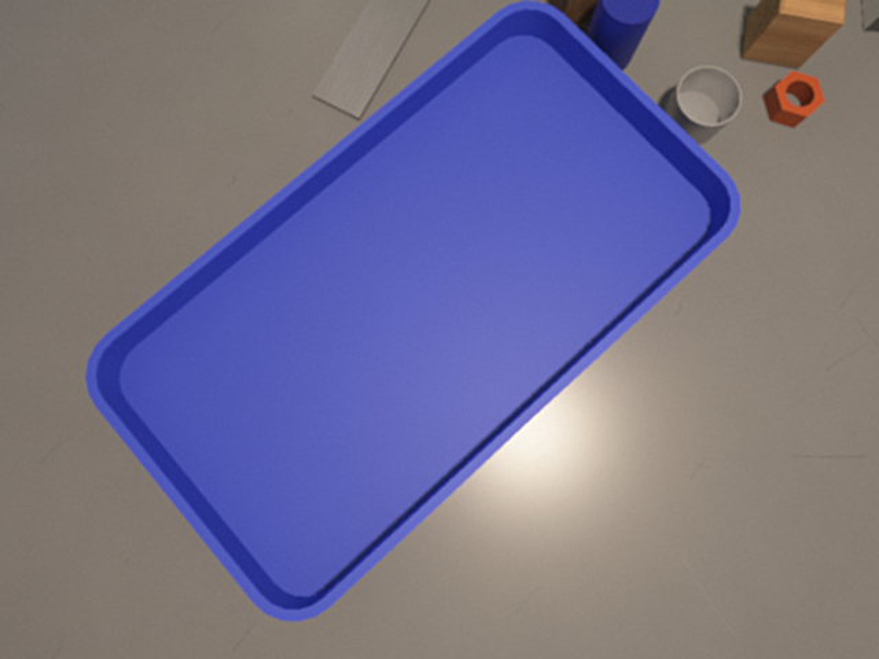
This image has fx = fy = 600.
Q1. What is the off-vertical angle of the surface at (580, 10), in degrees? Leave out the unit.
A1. 0

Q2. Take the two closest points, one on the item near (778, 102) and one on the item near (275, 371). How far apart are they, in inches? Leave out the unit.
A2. 2.4

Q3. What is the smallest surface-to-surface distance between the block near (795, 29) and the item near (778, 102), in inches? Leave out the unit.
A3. 0.4

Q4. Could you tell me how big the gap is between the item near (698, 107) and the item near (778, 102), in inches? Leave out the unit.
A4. 1.1

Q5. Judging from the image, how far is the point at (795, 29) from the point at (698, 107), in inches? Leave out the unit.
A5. 2.4

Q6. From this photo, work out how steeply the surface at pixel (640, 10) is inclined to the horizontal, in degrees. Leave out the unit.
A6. 0

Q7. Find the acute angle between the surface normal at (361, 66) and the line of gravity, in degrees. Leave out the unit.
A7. 0

